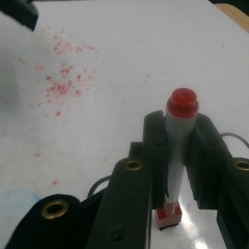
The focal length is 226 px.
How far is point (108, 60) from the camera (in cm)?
26.9
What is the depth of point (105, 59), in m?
0.268
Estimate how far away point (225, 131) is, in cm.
23.5
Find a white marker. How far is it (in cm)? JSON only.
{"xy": [175, 156], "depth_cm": 9.8}
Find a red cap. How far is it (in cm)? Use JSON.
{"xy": [183, 104], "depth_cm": 8.3}
